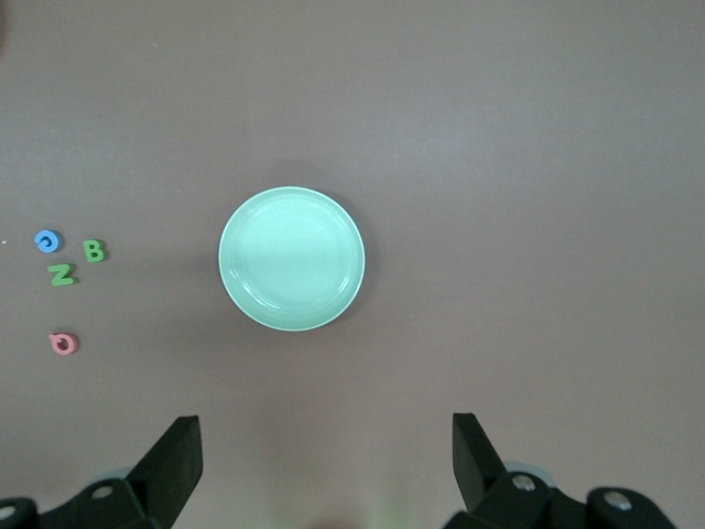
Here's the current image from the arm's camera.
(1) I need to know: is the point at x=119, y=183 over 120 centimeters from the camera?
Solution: no
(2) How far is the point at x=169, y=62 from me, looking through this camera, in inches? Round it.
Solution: 22 inches
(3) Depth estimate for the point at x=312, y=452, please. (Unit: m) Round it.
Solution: 0.65 meters
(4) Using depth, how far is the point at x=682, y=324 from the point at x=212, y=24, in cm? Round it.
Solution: 77 centimeters
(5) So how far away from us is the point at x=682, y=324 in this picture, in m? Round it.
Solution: 0.61 meters
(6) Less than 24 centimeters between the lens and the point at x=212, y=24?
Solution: no
